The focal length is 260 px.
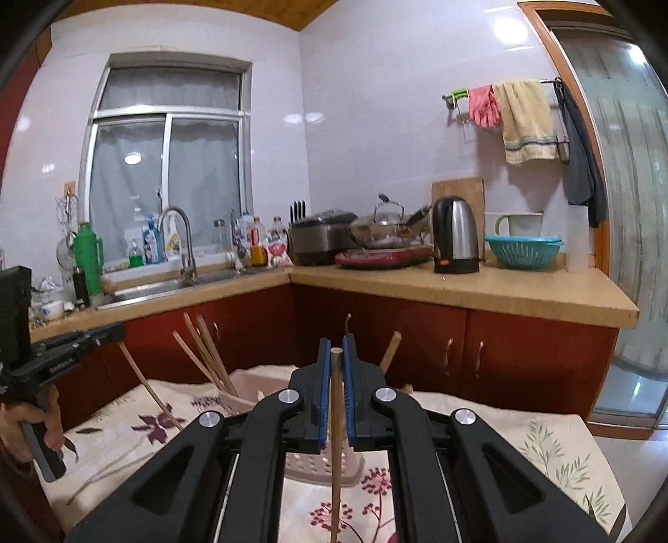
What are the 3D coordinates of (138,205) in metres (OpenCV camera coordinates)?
(-1.185, -0.461, 1.156)

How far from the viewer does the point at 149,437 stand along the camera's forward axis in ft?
1.079

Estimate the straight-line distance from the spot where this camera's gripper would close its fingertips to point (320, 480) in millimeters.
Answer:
280

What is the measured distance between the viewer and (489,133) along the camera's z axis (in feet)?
2.650

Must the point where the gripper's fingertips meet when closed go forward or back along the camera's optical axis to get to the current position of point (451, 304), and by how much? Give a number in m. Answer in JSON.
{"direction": "forward", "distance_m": 0.411}

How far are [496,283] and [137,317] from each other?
1030 millimetres

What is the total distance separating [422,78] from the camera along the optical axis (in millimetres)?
943

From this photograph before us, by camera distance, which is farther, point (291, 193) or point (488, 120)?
point (291, 193)

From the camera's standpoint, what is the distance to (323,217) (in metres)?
1.103

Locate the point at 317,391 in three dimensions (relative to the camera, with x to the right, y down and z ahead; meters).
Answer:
(-0.007, 0.039, 0.087)

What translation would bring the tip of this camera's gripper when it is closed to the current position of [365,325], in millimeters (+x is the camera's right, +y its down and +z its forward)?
(88, 96, 645)

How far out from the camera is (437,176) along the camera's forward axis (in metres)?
1.051

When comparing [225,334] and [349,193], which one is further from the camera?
[349,193]

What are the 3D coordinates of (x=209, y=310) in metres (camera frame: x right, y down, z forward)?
(-0.441, 0.100, 0.816)

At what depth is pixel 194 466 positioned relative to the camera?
46 mm

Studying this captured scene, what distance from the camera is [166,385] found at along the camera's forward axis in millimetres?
530

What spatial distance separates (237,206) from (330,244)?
860mm

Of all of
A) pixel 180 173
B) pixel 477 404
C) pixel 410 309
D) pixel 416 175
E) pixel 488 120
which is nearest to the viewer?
pixel 477 404

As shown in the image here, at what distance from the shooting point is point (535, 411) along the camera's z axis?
409 mm

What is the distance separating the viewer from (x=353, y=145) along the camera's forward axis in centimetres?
137.9

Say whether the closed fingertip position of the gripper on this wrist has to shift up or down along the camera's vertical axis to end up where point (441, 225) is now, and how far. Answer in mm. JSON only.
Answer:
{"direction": "up", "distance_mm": 194}

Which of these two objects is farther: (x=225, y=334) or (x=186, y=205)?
(x=186, y=205)

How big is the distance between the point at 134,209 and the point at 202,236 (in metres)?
0.496

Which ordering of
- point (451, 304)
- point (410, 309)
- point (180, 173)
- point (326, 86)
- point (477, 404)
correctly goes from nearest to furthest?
point (477, 404)
point (451, 304)
point (410, 309)
point (180, 173)
point (326, 86)

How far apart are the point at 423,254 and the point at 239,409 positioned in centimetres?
85.2

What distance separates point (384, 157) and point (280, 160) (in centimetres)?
73.2

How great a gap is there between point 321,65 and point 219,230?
4.697 ft
